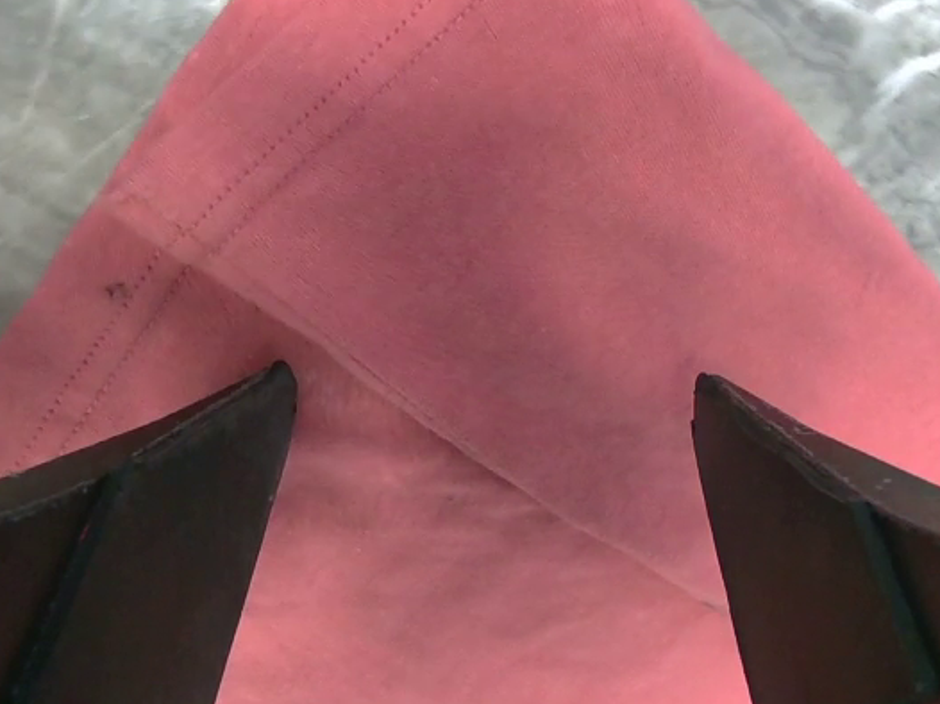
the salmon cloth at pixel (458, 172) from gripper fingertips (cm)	4.5
